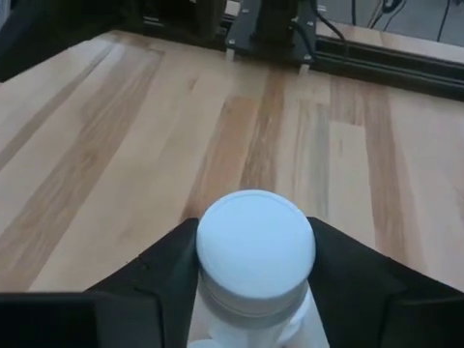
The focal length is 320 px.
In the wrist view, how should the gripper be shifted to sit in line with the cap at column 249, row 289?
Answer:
Left 0.3 centimetres, then down 0.2 centimetres.
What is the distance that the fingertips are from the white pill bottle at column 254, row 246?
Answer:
1.9 centimetres.
